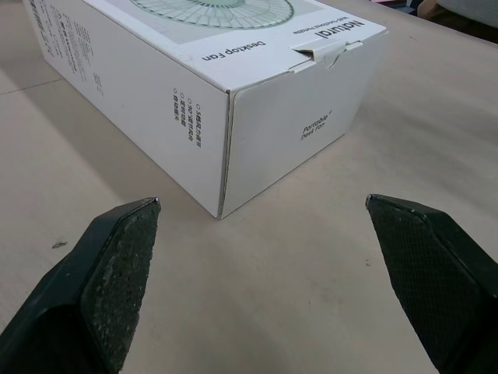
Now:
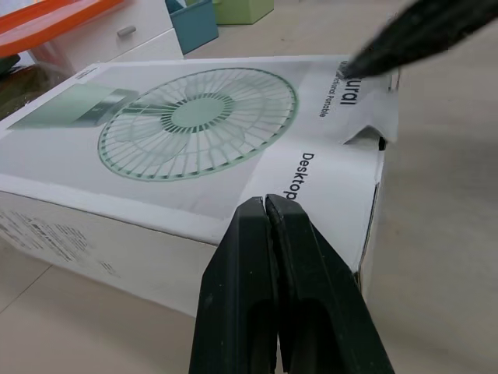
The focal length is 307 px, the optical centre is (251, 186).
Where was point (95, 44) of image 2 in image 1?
out of view
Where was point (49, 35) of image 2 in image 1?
out of view
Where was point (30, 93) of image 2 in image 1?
out of view
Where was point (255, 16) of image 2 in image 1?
out of view
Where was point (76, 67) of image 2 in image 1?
out of view
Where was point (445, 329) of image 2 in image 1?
[333, 217]
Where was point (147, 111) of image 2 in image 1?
out of view
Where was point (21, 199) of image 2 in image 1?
out of view
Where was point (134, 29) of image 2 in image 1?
out of view
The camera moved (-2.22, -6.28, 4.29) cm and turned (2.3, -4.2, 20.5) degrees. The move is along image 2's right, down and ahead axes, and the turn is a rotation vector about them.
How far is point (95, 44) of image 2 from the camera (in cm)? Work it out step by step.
Match in image 1: out of view, so can't triangulate
Depth by eye: about 37.1 cm
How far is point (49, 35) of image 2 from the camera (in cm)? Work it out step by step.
Match in image 1: out of view, so can't triangulate
Depth by eye: about 31.4 cm
